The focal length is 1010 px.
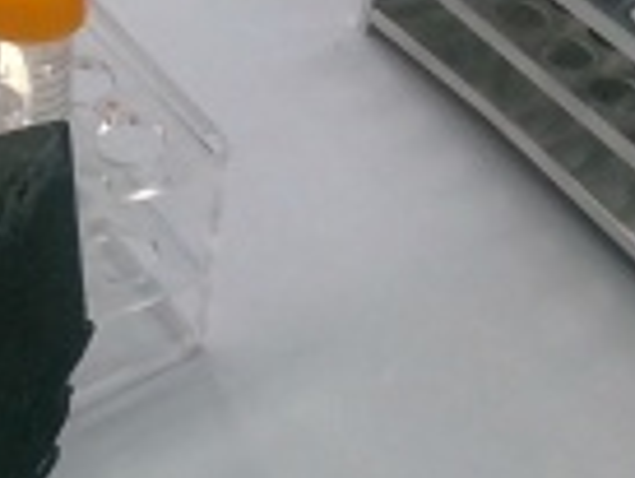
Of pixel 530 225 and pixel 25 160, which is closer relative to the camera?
pixel 25 160

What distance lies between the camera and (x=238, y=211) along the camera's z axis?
317 mm

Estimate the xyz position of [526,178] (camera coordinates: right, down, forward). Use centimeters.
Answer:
(7.3, -2.1, 34.8)

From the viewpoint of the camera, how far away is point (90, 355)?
0.252 metres

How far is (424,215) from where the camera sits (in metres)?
0.327

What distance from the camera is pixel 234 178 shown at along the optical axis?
32.6 cm

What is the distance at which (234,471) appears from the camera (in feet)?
0.832

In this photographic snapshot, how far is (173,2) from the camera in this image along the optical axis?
390 millimetres

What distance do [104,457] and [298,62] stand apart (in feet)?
0.583

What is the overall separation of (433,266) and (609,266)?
0.060 meters

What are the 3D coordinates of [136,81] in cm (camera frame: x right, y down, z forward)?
(-4.3, -3.8, 23.9)

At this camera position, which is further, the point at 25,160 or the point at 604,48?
the point at 604,48

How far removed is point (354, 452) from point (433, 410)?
0.087 ft

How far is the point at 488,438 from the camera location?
0.271m

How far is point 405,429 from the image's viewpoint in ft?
0.885

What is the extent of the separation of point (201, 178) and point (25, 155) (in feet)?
0.448

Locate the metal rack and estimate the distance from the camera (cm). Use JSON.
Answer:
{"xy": [614, 11], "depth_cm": 29.2}

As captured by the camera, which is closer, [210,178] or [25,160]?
[25,160]
